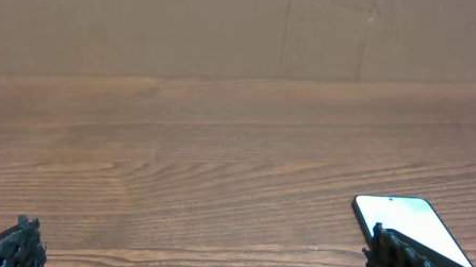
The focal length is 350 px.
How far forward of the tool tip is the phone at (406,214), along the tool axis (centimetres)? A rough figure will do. The forward offset of the phone at (406,214) from the gripper's fingertips along the gripper's axis is 19 cm.
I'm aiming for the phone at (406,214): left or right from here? From the hand's current position, the phone at (406,214) is to the right.
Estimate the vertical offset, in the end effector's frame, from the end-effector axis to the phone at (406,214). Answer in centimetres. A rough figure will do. For the arm to point straight at the phone at (406,214), its up/down shift in the gripper frame is 15 cm down.
